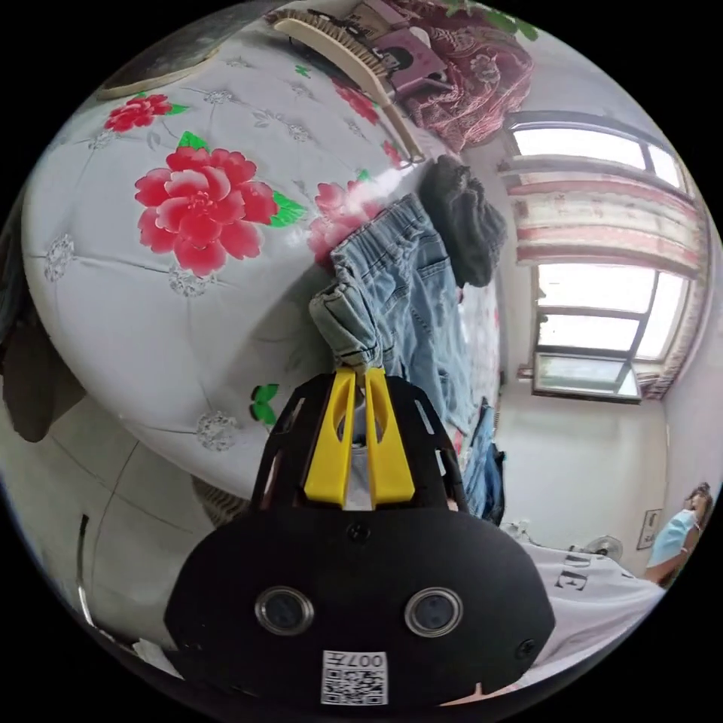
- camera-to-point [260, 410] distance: 0.17m
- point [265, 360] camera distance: 0.17m
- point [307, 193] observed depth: 0.19m
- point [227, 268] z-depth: 0.14m
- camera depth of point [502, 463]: 1.27m
